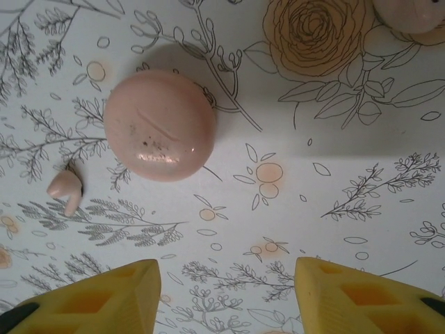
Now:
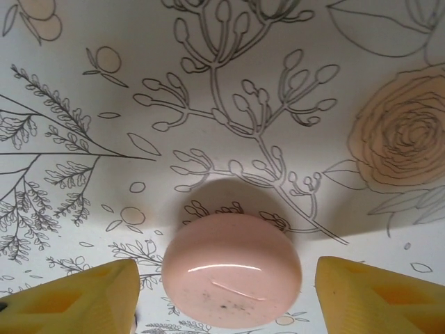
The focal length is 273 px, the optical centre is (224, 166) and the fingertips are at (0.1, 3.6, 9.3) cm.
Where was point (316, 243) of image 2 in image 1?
[236, 125]
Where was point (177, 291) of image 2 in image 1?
[111, 122]
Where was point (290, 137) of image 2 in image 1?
[220, 12]
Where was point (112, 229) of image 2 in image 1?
[78, 83]
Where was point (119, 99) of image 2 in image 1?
out of view
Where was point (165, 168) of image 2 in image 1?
[126, 26]
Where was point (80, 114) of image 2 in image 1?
out of view
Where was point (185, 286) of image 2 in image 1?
[118, 115]
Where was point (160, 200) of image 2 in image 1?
[119, 59]
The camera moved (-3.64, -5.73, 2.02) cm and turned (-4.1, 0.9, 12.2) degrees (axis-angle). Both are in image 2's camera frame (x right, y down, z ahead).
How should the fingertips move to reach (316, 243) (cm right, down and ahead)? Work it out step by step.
In image 1: (236, 125)
Lens distortion: small
Without the rotation = (236, 125) rotated by (4.1, -0.9, -12.2) degrees = (221, 104)
Shift in y = 104 - 243 = -139 px
Pixels from centre = 104 - 166 = -62 px
Depth = (focal length * move down - pixels from centre * move ahead) / shift = (273 * (-5.73) - (-62) * 2.02) / (-139) = (-1564.29 - (-125.24)) / (-139) = -1439.05 / (-139) = 10.4 cm
Right of the camera = (x - centre x) * depth / focal length = (316 - 224) * 10.4 / 273 = 3.5 cm
Down from the camera = (y - centre y) * depth / focal length = (243 - 166) * 10.4 / 273 = 2.9 cm
From the fingertips = (right, down, depth) - fingertips = (3.5, 2.9, 10.4) - (0.1, 3.6, 9.3) = (3.4, -0.7, 1.1) cm
Would closing now pinch that exact spot? maybe
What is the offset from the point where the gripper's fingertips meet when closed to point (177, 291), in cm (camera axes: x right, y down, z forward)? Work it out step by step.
In image 1: (111, 122)
Lens distortion: small
Without the rotation = (111, 122) rotated by (4.1, -0.9, -12.2) degrees = (96, 127)
Shift in y = 127 - 291 = -164 px
Pixels from centre = 127 - 166 = -39 px
Depth = (focal length * move down - pixels from centre * move ahead) / shift = (273 * (-5.73) - (-39) * 2.02) / (-164) = (-1564.29 - (-78.78)) / (-164) = -1485.51 / (-164) = 9.1 cm
Right of the camera = (x - centre x) * depth / focal length = (177 - 224) * 9.1 / 273 = -1.6 cm
Down from the camera = (y - centre y) * depth / focal length = (291 - 166) * 9.1 / 273 = 4.2 cm
From the fingertips = (right, down, depth) - fingertips = (-1.6, 4.2, 9.1) - (0.1, 3.6, 9.3) = (-1.7, 0.6, -0.2) cm
Would closing now pinch that exact spot? yes
